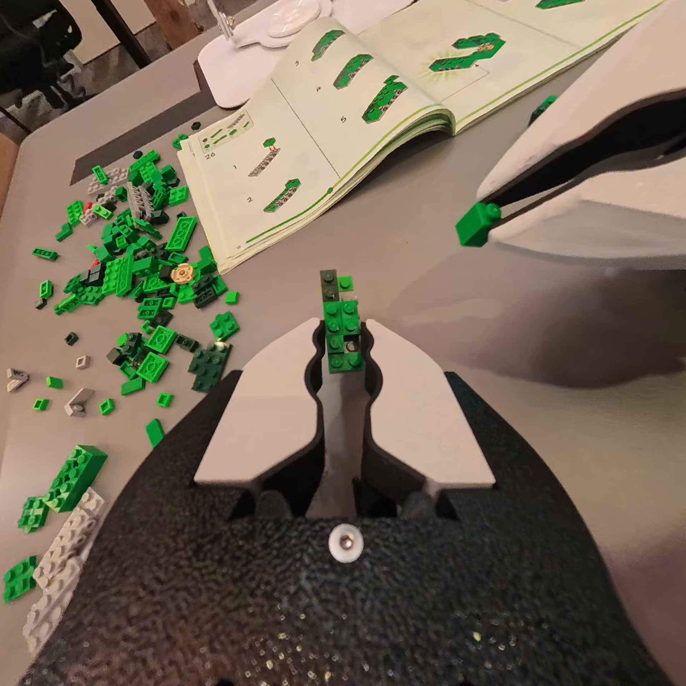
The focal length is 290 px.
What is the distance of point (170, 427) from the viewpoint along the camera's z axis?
17.2 centimetres

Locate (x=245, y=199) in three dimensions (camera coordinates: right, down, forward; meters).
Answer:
(-0.078, -0.114, 0.229)

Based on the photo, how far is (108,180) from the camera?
29.0 cm

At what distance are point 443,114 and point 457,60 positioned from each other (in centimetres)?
8.4

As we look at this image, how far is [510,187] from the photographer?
0.079 metres

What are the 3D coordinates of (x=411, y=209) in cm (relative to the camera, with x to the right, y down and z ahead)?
(4.4, -8.6, 18.6)

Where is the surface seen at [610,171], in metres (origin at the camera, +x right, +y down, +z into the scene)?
(0.058, -0.037, 0.062)

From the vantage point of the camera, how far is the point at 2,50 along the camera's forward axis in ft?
3.428

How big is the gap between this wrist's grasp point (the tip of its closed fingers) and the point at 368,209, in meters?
0.099

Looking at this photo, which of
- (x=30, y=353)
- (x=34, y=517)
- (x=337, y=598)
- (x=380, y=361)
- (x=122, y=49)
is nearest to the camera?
(x=337, y=598)

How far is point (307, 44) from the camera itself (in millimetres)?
246

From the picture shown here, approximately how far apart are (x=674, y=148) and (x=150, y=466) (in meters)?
0.172

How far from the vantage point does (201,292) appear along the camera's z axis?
0.664 ft

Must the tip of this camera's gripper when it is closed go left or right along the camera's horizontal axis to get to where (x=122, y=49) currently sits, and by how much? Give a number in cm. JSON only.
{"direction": "left", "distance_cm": 189.2}

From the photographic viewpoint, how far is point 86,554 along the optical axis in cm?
15.2

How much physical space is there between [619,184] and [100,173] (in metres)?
0.398

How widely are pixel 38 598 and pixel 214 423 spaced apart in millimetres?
188

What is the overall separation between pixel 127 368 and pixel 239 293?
0.091 meters

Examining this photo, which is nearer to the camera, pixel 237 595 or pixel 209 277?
pixel 237 595

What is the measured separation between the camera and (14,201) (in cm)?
33.8

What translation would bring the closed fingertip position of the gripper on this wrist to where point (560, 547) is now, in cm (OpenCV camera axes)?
(4.0, 4.6, -9.1)

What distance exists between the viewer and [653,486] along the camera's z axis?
10.8 cm

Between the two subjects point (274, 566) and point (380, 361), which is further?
point (380, 361)

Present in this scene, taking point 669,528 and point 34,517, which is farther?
point 34,517

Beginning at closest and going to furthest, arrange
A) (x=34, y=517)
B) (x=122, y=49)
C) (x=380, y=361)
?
(x=380, y=361)
(x=34, y=517)
(x=122, y=49)

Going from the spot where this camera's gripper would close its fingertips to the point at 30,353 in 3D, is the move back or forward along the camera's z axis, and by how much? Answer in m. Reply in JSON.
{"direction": "forward", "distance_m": 0.085}

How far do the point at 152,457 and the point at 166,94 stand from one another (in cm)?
45.2
